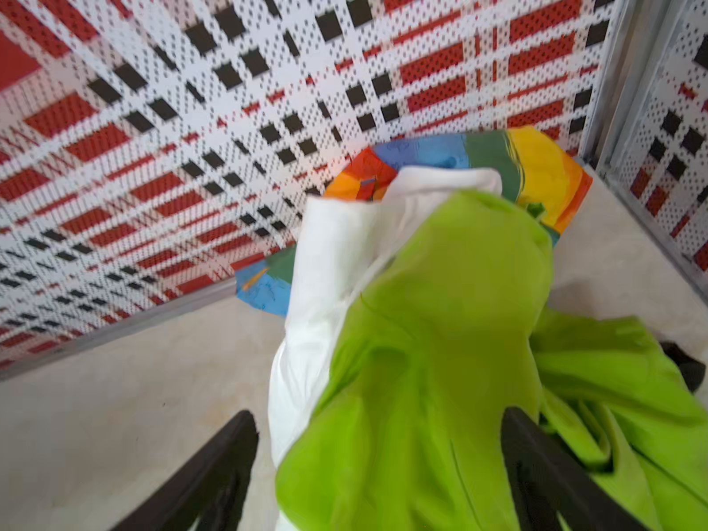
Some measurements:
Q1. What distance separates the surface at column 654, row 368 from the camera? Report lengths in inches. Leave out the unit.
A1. 7.0

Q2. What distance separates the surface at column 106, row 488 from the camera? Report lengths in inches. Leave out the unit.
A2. 16.5

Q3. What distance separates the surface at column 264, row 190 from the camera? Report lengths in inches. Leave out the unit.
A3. 16.9

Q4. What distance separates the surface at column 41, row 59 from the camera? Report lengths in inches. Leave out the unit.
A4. 11.0

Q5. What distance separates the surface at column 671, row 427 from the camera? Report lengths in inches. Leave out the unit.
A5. 6.4

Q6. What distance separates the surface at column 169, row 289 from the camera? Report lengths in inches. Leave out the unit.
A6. 22.9

